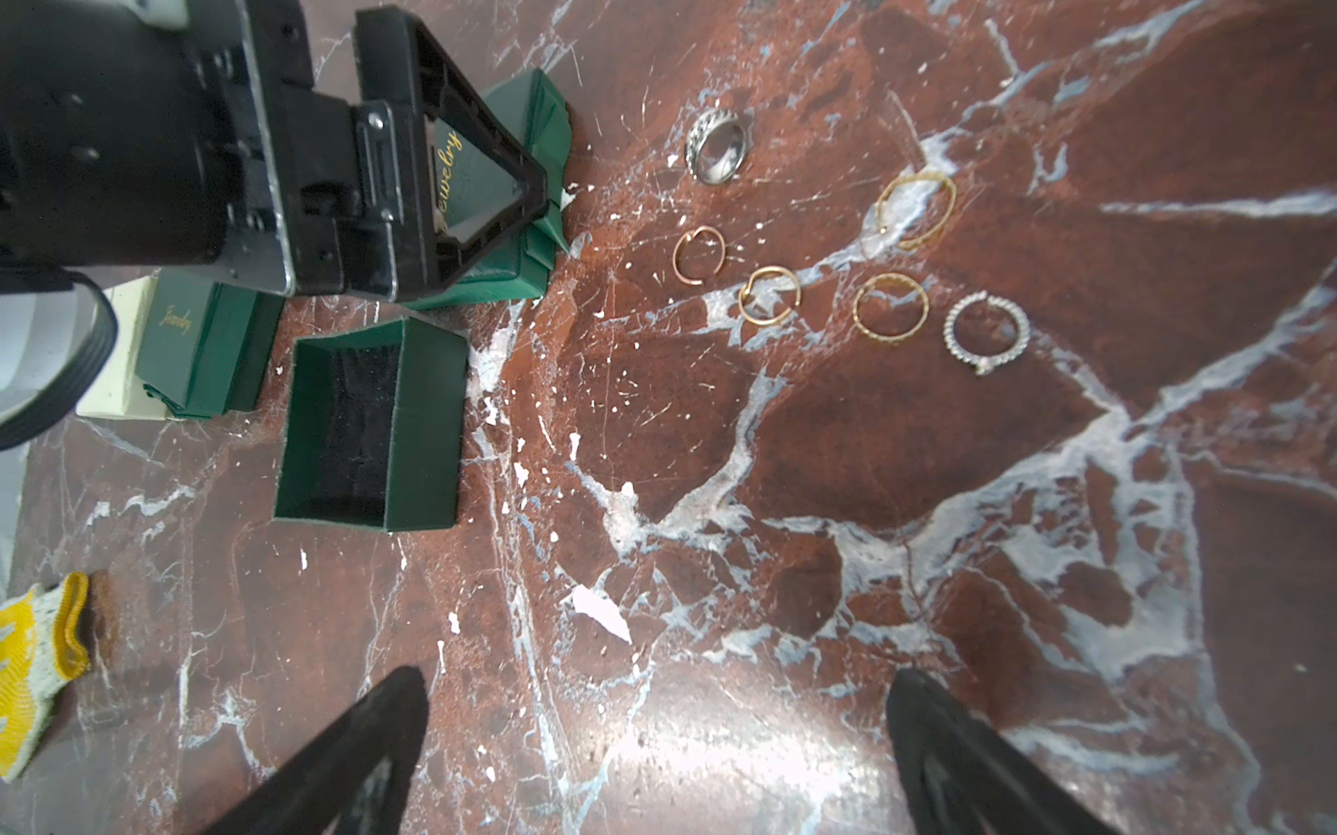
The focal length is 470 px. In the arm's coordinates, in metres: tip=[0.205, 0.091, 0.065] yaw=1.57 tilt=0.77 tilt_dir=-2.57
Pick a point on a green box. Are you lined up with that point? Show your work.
Green box: at (369, 471)
Where the gripper would land if lowered straight down: (742, 621)
Error right in the image ≈ -0.169 m
Error up in the image ≈ 0.046 m
Image right, in the arm's axes = (cos(yaw), sin(yaw)) = (cos(1.57), sin(1.57)) = (0.001, 1.000)
Image up, in the arm's axes = (-sin(yaw), cos(yaw)) = (-1.000, 0.001)
Move = error right × image right + error up × image up = -0.169 × (0.001, 1.000) + 0.046 × (-1.000, 0.001) = (-0.046, -0.169) m
New position = tip + move = (0.205, 0.091) + (-0.046, -0.169) = (0.159, -0.078) m
Distance to move = √((-0.046)² + (-0.169)²) = 0.175 m
Lined up (within 0.02 m)? 0.175 ≥ 0.02, so no
